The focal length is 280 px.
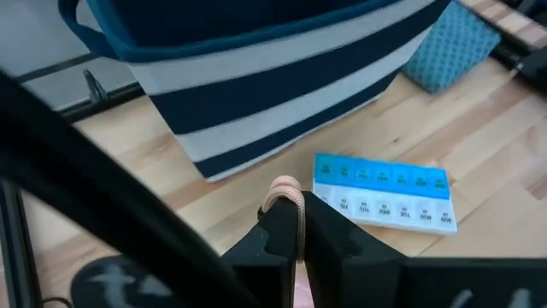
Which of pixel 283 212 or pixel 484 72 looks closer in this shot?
pixel 283 212

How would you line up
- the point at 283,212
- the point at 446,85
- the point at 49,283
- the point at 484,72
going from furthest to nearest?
the point at 484,72 > the point at 446,85 > the point at 49,283 > the point at 283,212

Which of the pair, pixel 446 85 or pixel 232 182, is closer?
pixel 232 182

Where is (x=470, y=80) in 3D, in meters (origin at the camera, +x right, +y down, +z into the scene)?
(0.380, -0.148, 0.534)

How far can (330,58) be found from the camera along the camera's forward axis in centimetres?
24.5

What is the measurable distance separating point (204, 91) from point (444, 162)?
40.0 centimetres

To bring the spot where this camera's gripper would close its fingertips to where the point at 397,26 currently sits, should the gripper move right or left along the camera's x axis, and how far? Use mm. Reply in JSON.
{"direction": "right", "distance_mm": 108}

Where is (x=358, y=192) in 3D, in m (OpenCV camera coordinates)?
(0.111, 0.047, 0.369)

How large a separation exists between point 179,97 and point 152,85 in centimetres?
2.3

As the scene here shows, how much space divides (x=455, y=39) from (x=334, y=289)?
23.21 inches

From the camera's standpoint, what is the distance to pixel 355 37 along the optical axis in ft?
0.77

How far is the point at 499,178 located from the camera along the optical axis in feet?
1.40

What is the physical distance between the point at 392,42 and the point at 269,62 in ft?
0.56

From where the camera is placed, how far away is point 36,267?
33.5 centimetres

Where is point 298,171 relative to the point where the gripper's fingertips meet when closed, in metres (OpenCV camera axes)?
(0.025, 0.003, 0.312)

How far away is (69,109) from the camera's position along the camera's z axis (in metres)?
0.44

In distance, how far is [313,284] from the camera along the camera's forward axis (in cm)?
8.4

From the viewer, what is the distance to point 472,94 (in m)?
0.52

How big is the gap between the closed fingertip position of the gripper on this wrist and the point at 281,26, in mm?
130

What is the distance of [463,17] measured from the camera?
519mm

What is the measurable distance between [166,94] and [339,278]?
181 millimetres

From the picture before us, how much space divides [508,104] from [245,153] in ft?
1.64

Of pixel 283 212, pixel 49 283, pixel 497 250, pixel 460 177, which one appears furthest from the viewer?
pixel 460 177

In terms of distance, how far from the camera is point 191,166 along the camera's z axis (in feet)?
1.37

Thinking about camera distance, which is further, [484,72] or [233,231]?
[484,72]

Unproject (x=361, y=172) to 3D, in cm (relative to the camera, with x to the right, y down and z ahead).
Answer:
(11.9, 2.2, 38.4)

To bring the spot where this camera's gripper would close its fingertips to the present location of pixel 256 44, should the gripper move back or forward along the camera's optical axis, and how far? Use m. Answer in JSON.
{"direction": "forward", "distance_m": 0.072}
